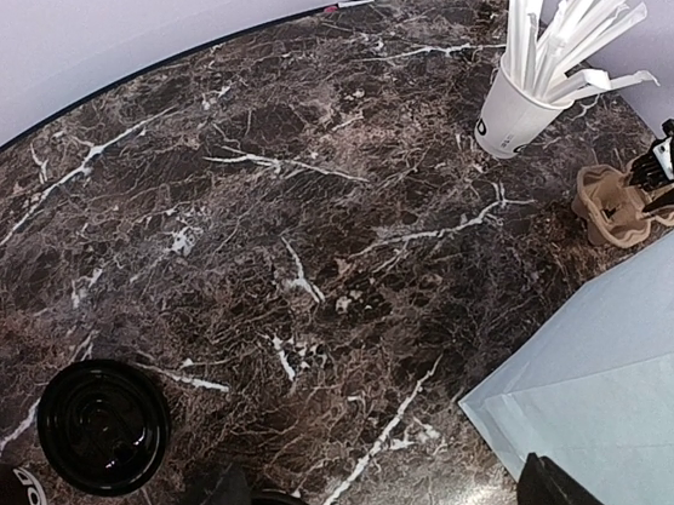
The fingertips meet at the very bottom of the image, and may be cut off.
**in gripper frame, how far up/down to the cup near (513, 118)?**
Move the gripper 6.6cm up.

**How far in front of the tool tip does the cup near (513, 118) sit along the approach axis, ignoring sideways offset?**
Something like 36.5cm.

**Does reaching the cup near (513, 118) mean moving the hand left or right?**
I'm going with right.

